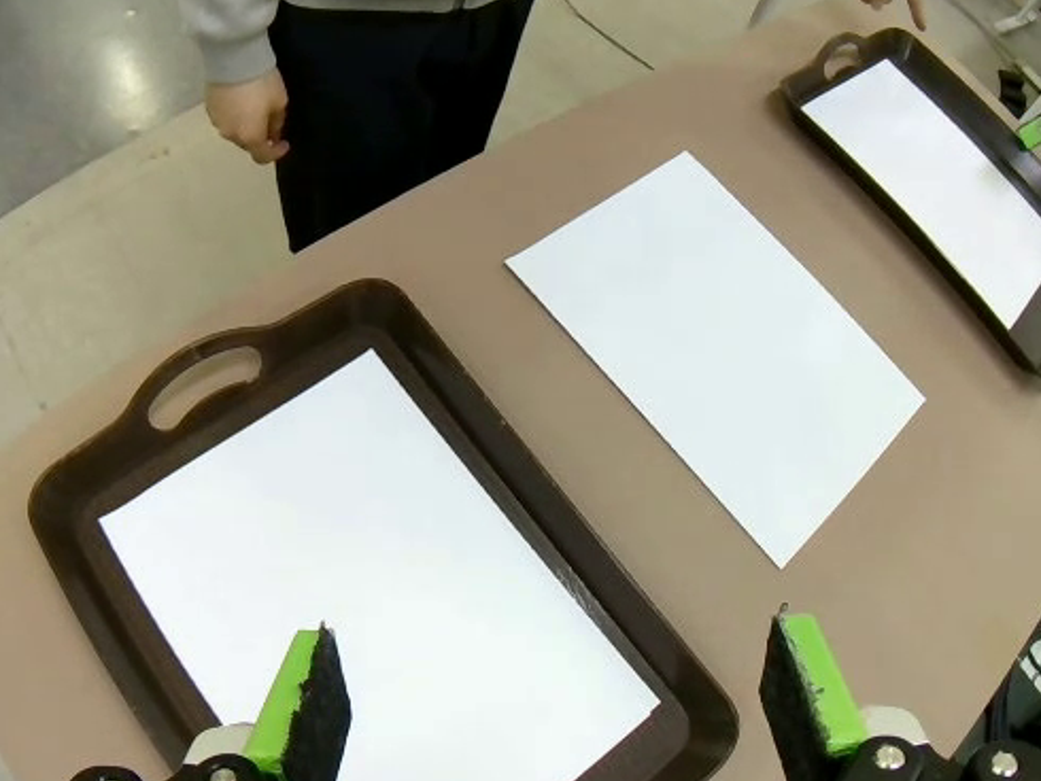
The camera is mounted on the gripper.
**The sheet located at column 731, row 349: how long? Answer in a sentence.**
My estimate is 11.5 in.

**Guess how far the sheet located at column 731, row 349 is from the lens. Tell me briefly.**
About 22.3 in from the camera.

